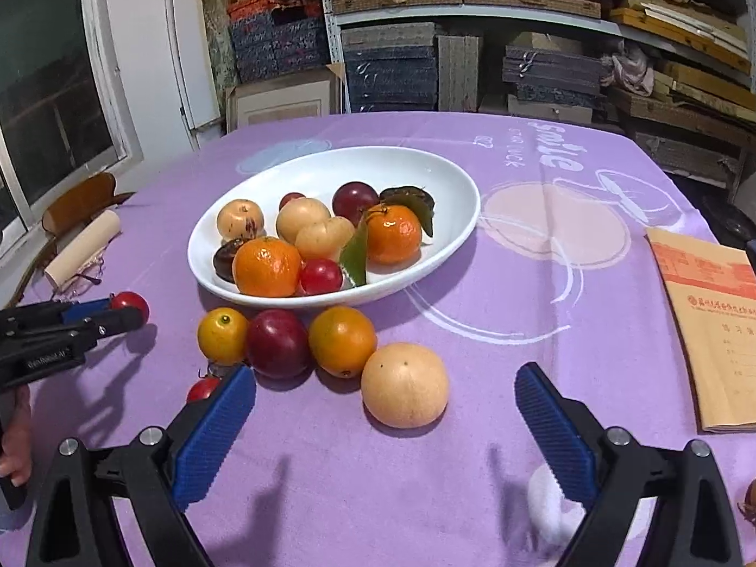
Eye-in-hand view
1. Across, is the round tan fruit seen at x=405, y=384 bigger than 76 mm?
no
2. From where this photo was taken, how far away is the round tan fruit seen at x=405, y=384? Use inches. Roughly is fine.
6 in
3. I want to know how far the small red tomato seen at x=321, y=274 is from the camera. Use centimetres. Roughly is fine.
21 cm
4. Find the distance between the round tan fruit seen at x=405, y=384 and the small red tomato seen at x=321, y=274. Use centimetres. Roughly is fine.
10 cm
